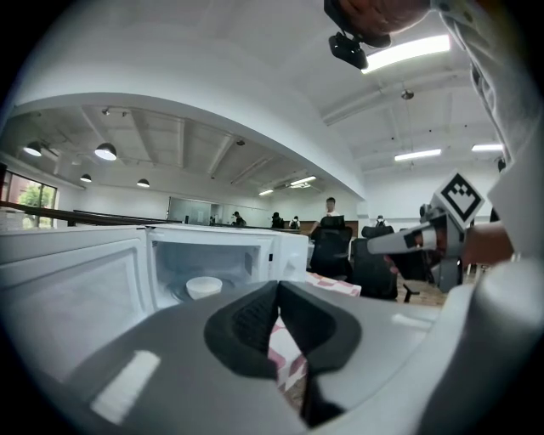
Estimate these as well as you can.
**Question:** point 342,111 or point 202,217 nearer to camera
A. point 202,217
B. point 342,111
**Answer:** B. point 342,111

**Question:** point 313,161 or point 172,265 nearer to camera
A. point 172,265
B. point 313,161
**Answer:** A. point 172,265

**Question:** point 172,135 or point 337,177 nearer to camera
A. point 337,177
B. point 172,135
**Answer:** A. point 337,177

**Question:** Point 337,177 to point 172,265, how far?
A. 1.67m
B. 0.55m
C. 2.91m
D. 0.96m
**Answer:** C. 2.91m

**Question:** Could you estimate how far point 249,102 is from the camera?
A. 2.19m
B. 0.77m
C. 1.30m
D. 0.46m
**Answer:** C. 1.30m

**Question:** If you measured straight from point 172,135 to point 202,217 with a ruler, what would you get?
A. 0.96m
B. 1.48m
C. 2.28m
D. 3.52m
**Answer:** D. 3.52m

